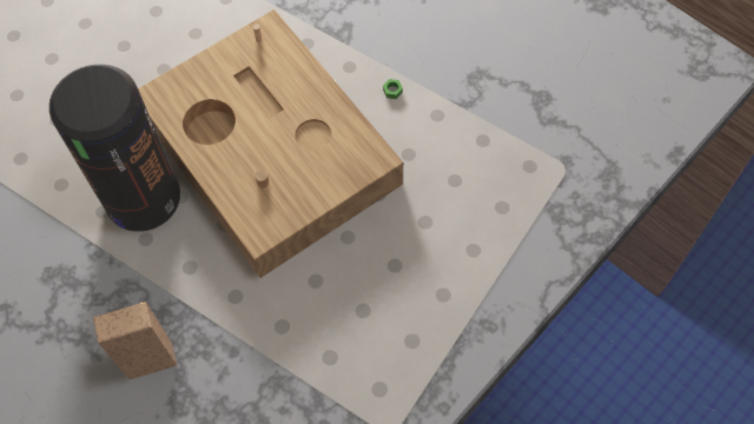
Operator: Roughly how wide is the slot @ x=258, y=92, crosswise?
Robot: roughly 14 mm
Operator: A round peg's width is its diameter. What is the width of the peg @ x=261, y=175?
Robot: roughly 8 mm
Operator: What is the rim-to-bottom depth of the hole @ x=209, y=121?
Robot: roughly 16 mm
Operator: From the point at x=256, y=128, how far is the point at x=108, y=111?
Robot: roughly 132 mm
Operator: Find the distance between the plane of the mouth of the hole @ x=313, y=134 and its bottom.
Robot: roughly 3 mm
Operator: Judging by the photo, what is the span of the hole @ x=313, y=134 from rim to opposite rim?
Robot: roughly 25 mm
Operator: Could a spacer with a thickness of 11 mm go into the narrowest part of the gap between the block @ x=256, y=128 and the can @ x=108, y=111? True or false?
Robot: false
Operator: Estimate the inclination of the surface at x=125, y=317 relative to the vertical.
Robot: roughly 90°
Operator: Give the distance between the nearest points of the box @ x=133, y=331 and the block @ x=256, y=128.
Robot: roughly 72 mm
